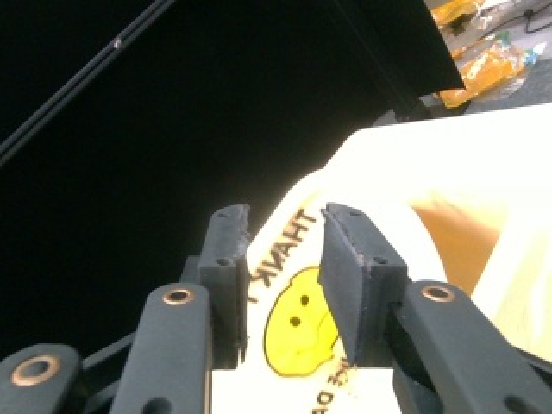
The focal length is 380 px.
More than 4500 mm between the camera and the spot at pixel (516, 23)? no
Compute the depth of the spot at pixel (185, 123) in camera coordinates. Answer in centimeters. It's 123.6 cm away.
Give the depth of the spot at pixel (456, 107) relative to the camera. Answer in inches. About 66.2 in from the camera.
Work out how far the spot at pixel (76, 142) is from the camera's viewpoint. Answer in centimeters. 108.0 cm.
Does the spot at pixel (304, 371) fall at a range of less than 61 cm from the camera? yes
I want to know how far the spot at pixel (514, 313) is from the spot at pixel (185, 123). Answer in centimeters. Around 120.9 cm, point to point.
